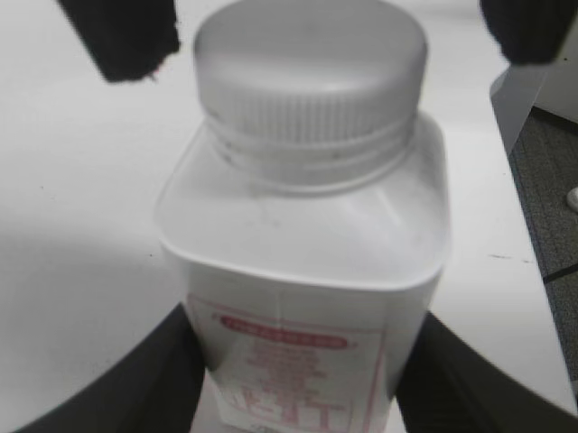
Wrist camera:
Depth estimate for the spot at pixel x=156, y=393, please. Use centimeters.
It's 8.2 centimeters away.

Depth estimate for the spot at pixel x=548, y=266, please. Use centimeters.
It's 82.7 centimeters away.

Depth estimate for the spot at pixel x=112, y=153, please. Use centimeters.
It's 22.6 centimeters away.

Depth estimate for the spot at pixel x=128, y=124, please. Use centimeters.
It's 24.2 centimeters away.

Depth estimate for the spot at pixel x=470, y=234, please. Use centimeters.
It's 19.2 centimeters away.

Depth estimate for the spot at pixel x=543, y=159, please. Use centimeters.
It's 100.7 centimeters away.

